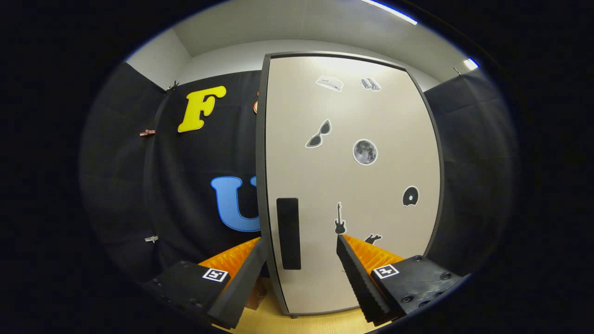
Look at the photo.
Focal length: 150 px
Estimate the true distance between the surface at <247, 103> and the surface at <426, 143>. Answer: About 74.8 centimetres
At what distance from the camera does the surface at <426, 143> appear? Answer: About 22.1 centimetres
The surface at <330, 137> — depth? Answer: About 22.4 centimetres
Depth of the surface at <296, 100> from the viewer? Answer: About 22.6 centimetres
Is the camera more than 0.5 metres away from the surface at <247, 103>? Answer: Yes
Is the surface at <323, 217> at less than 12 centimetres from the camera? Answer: No
